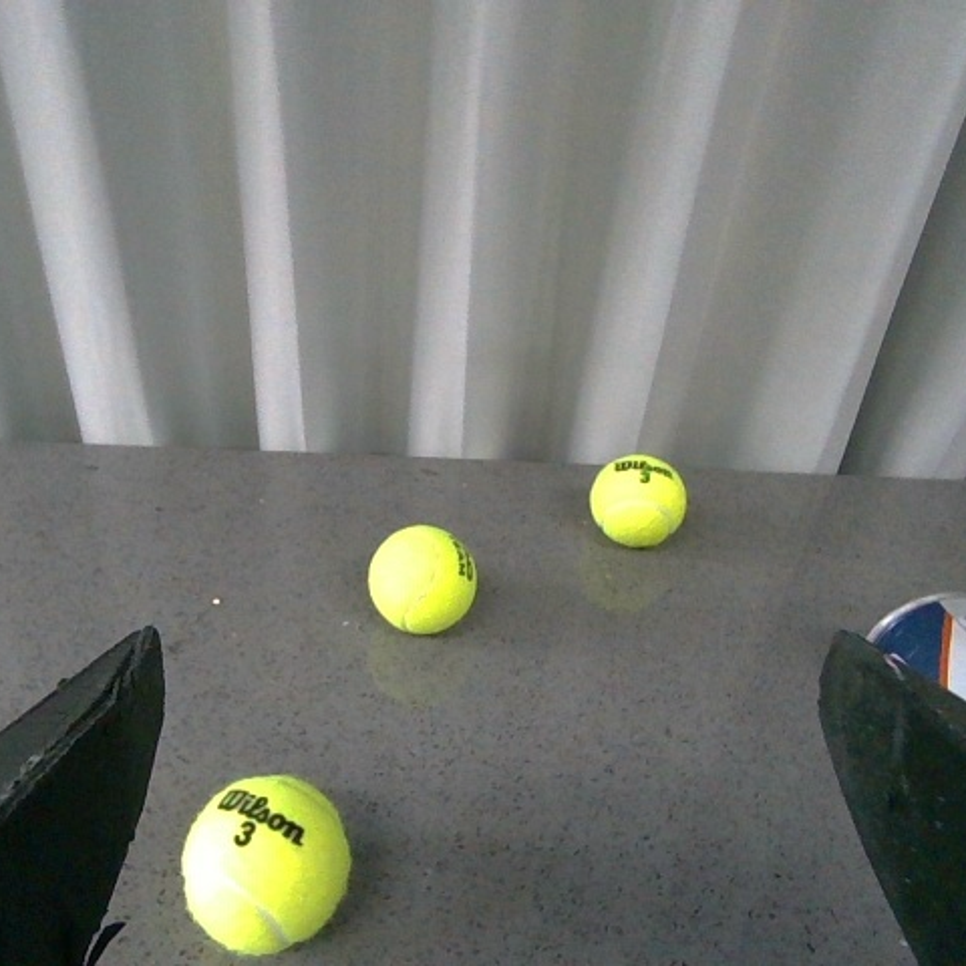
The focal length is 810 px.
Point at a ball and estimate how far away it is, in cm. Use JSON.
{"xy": [266, 850], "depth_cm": 30.4}
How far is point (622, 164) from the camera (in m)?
0.585
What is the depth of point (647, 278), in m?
0.619
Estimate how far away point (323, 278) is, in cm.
62.1
